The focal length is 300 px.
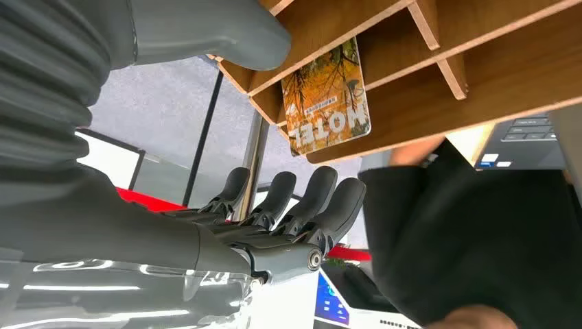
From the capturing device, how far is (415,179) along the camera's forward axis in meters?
0.622

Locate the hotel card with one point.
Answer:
[329, 98]
